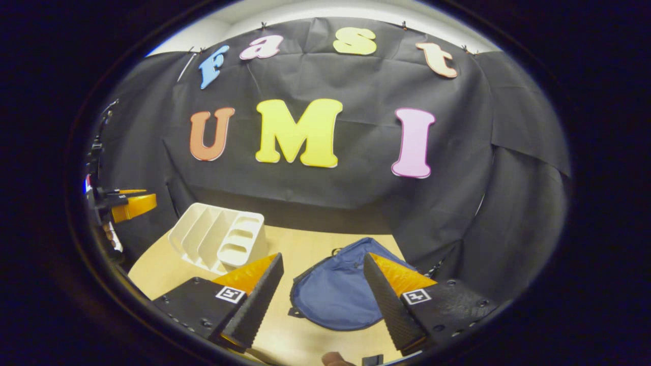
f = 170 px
From the surface at column 316, row 291 to the bag near column 338, row 295 it is 7 cm.
The range from the camera to the surface at column 264, row 72 is 47 cm.
Relative to the camera, the bag near column 338, row 295 sits at a depth of 37 cm.
From the lens, the surface at column 433, row 213 is about 62 cm away.
The surface at column 363, row 162 has a depth from the camera of 59 cm.
Measured from the camera, the farther of the surface at column 316, row 291 and the surface at column 293, row 281 is the surface at column 293, row 281.
Looking through the camera, the surface at column 347, row 297 is about 36 cm away.
The distance from the camera to the surface at column 420, row 193 is 59 cm.
